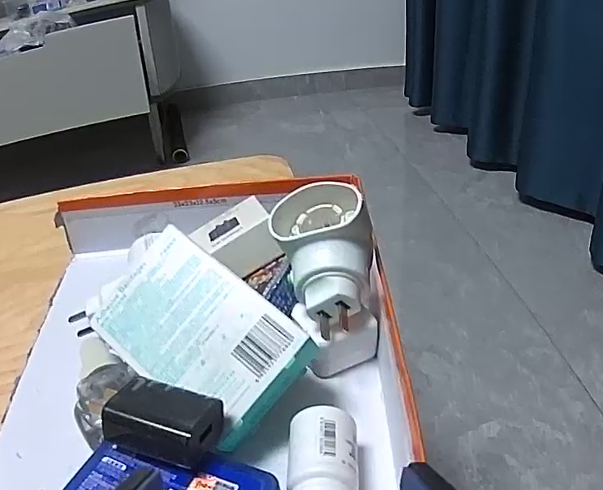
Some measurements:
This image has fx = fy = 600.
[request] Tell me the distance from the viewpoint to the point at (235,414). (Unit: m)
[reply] 0.266
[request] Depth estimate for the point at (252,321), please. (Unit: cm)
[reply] 28.1
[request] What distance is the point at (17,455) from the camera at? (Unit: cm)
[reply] 28.1
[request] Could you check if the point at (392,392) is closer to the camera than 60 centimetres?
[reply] yes
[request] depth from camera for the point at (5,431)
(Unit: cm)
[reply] 29.7
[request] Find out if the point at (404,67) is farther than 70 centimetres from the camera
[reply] yes
